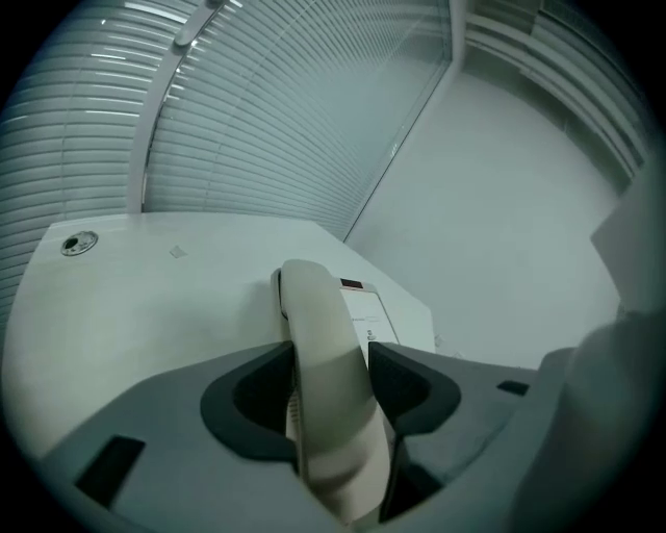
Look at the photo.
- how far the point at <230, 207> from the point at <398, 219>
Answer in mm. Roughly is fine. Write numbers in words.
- nine hundred ninety-four millimetres
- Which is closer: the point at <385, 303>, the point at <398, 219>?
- the point at <385, 303>
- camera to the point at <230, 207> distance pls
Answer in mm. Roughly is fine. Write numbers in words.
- three hundred eighty-nine millimetres
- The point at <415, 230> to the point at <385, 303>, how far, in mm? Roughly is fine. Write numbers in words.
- eight hundred twenty-eight millimetres
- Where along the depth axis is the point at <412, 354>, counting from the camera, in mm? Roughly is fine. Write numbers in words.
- sixty-seven millimetres
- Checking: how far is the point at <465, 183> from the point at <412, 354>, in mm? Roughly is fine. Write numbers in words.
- one thousand two hundred fifty-three millimetres
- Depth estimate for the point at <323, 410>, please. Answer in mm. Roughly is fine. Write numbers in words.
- sixty-eight millimetres
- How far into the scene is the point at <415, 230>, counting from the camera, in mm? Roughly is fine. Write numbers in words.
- one thousand seven millimetres
